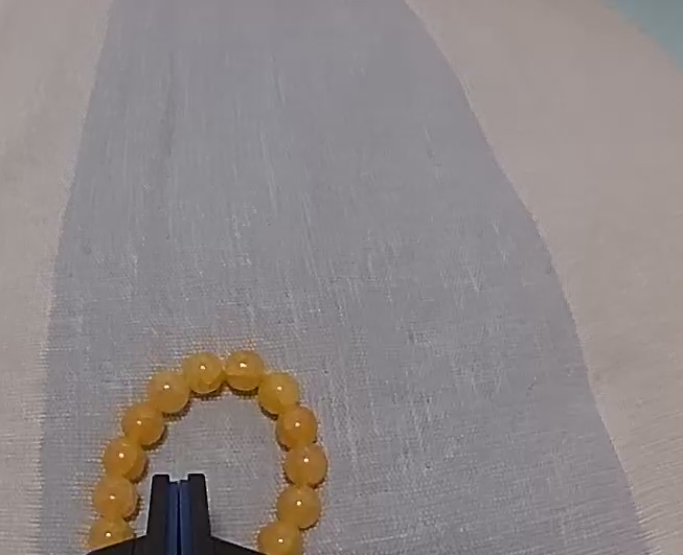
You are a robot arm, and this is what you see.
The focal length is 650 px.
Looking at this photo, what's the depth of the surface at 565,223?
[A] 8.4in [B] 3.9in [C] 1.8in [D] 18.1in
A
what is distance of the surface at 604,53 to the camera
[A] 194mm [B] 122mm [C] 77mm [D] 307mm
D
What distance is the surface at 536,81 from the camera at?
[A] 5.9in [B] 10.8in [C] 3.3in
B
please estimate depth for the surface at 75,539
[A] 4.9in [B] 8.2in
A
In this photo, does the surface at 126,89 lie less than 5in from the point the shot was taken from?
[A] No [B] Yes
A
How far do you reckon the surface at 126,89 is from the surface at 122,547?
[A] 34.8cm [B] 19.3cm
B
